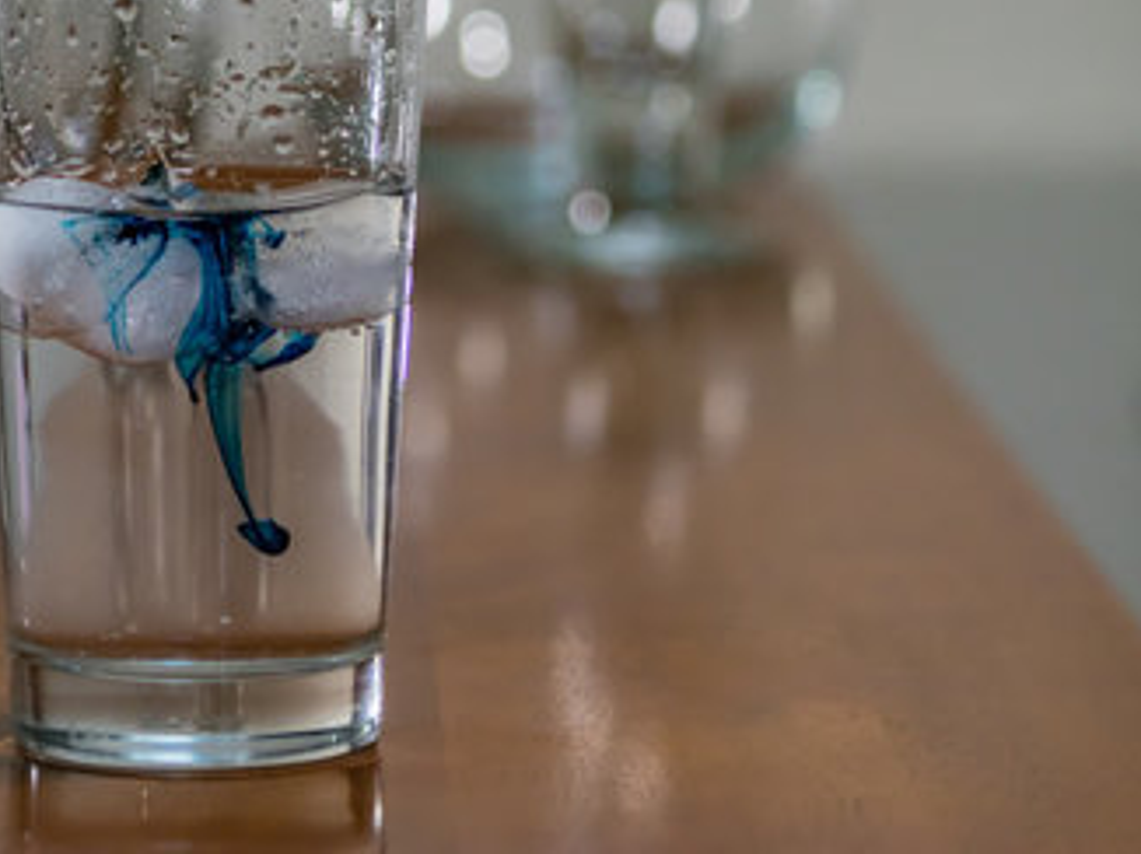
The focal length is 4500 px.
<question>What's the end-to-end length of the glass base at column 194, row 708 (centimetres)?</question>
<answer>Approximately 5.2 cm</answer>
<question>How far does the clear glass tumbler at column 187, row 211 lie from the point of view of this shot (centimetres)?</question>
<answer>Approximately 62.0 cm</answer>
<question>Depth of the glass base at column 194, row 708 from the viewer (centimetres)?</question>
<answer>Approximately 63.2 cm</answer>
